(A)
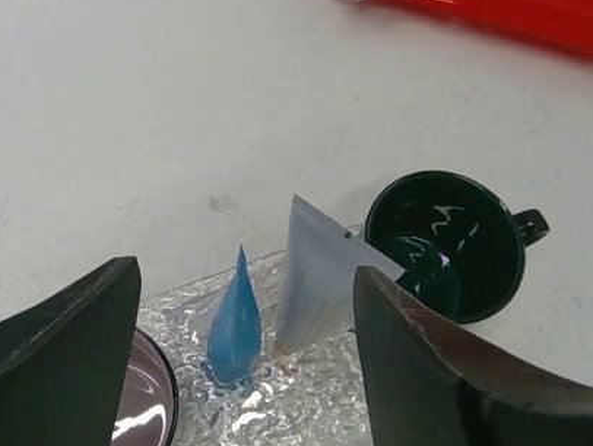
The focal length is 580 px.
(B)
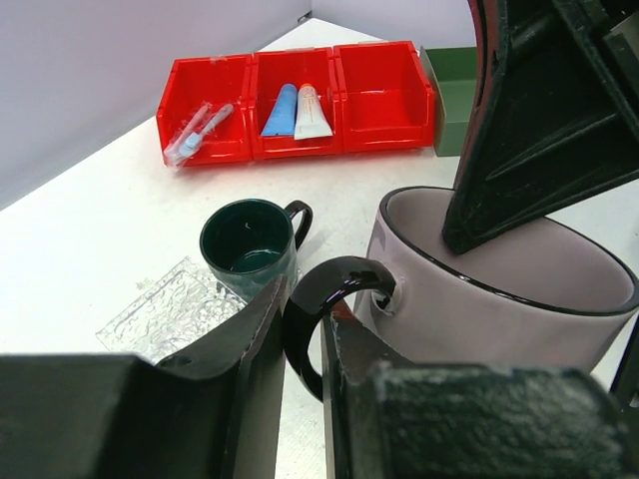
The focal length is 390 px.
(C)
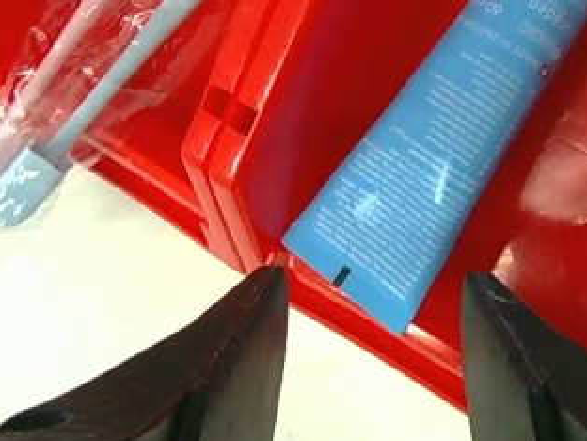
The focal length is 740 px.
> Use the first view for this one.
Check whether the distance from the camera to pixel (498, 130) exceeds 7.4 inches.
Yes.
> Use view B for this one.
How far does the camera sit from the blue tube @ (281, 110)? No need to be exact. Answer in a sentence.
The blue tube @ (281, 110) has a depth from the camera of 22 inches.
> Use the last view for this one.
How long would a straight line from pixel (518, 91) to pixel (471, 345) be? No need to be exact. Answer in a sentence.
A straight line from pixel (518, 91) to pixel (471, 345) would be 4 inches long.
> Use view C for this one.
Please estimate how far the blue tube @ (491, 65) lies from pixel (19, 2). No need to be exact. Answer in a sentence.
The segment joining the blue tube @ (491, 65) and pixel (19, 2) has a length of 6 inches.
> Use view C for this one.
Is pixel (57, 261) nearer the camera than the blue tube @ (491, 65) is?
No.
